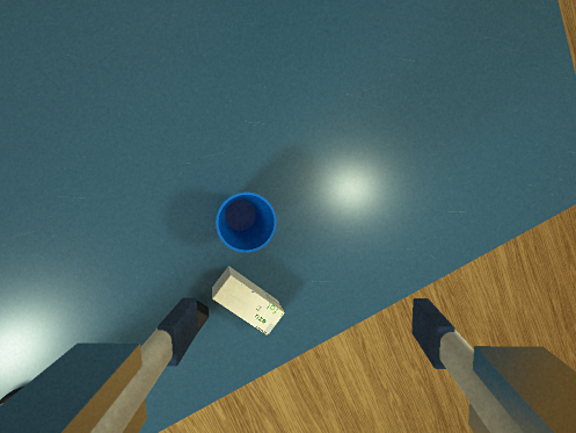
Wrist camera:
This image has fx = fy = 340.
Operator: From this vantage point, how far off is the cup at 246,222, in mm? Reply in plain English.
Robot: Somewhere near 483 millimetres.
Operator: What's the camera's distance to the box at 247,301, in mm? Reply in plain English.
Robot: 448 millimetres from the camera.
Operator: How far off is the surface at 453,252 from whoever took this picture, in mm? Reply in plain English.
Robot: It's 570 millimetres away.
